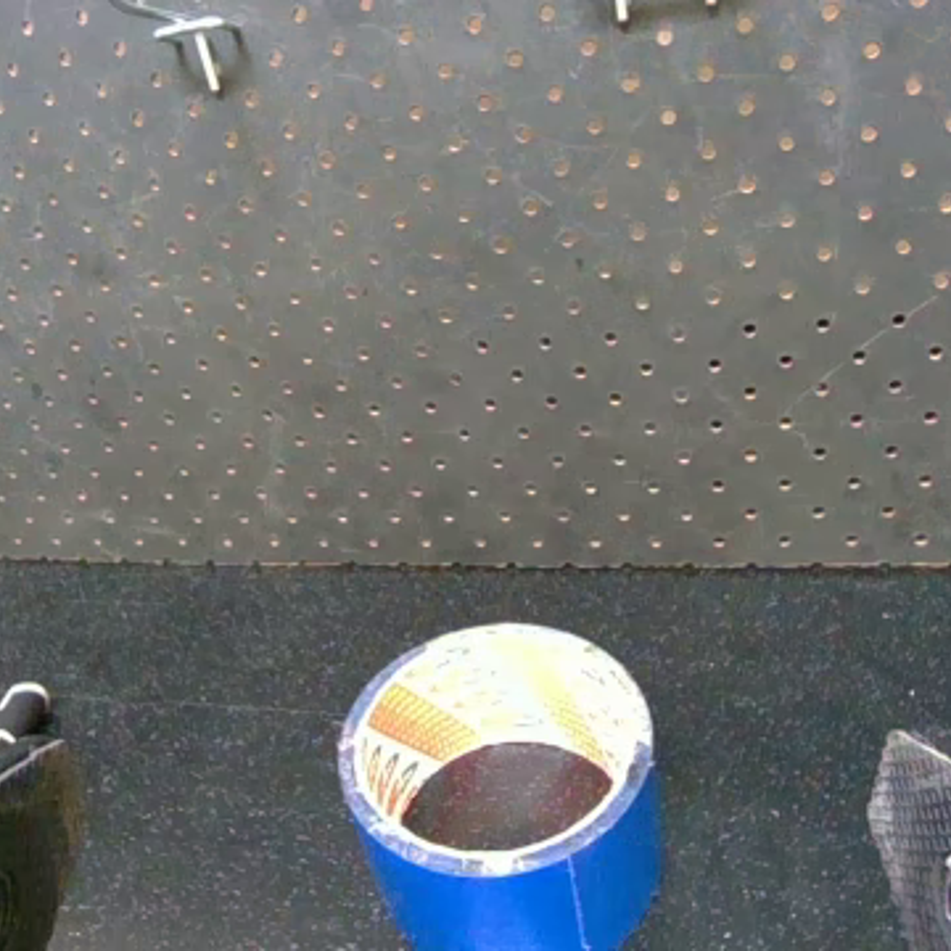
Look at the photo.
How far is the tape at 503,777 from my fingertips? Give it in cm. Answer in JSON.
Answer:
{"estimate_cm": 20.4}
